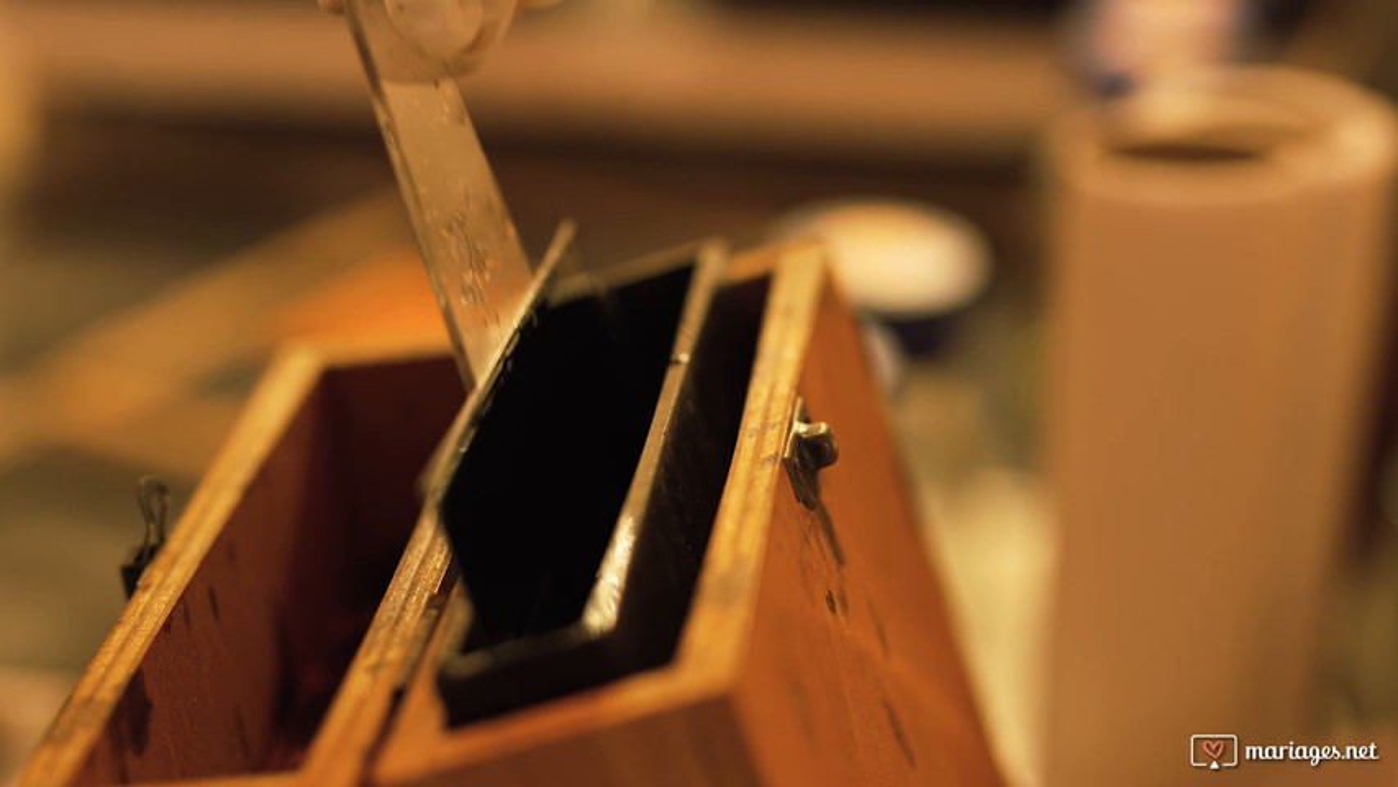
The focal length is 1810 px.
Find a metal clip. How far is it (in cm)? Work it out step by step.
Location: (154, 530)
Opposite edges: (130, 597), (159, 479)
Apparent span = sqrt((159 - 130)**2 + (597 - 479)**2) = 122 px
Physical span ~ 3.0 cm
Distance from the camera = focal length * physical span / apparent span = 1810 * 3.0 / 122 = 44.5 cm
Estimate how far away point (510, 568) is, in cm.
36.9
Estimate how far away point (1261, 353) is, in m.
0.620
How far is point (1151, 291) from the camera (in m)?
0.616
